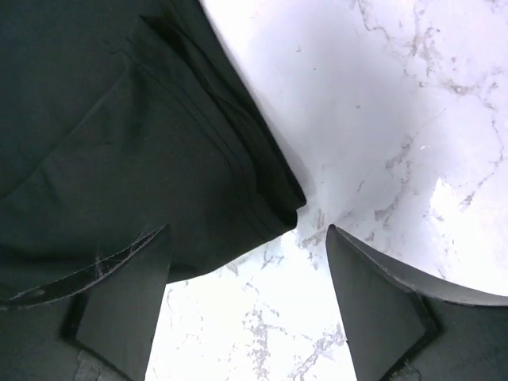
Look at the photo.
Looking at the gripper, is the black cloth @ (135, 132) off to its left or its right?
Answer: left
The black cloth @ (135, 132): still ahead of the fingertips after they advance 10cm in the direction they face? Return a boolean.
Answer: false
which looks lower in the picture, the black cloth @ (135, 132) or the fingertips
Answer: the fingertips
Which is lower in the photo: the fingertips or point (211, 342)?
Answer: point (211, 342)
